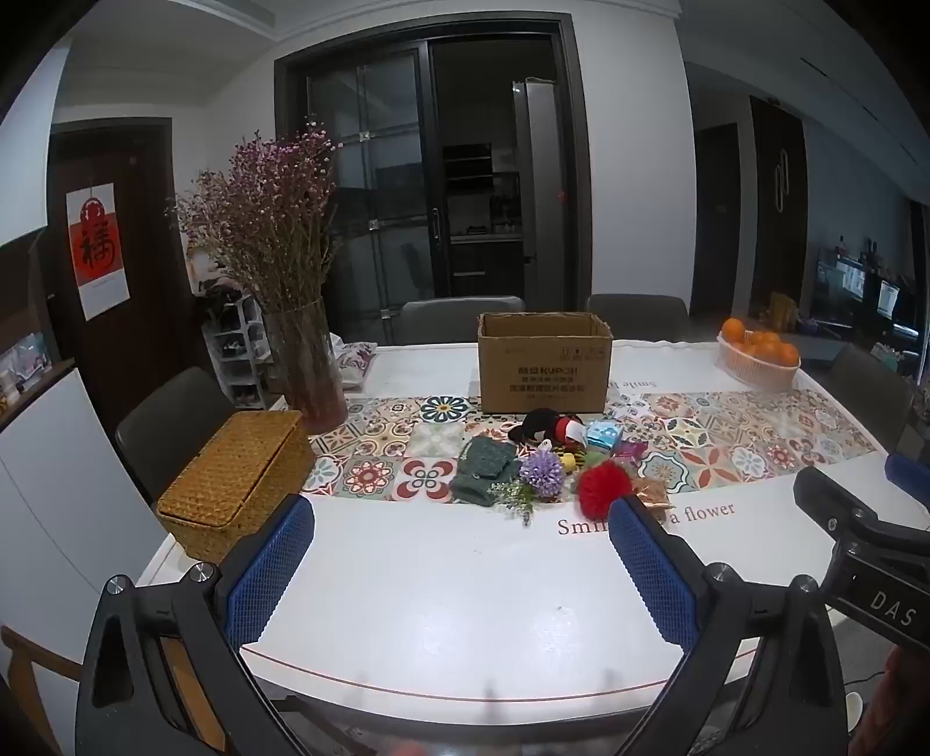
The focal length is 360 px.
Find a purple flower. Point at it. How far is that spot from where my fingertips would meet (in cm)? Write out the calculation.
Where the fingertips would meet: at (460, 488), depth ≈ 13.1 cm
Purple flower: at (540, 468), depth ≈ 44.5 cm
Ahead = object depth − fingertip depth = 44.5 − 13.1 = 31.4 cm
Right of the fingertips ≈ 10.3 cm
Down from the fingertips ≈ 5.9 cm
Total distance = √(ahead² + right² + down²) = √(31.4² + 10.3² + 5.9²) = 33.6 cm
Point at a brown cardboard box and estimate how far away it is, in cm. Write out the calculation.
Location: (550, 360)
Edge pixels: (479, 362), (610, 362)
Apparent span = 610 − 479 = 131 px
Actual span ≈ 22.7 cm
Distance from the camera = focal length × actual span / apparent span = 360 × 22.7 / 131 = 62.4 cm
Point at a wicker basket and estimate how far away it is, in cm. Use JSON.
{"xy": [260, 457], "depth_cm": 43.7}
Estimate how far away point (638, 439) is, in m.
0.551
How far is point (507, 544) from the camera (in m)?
0.407
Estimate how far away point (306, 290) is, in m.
0.531
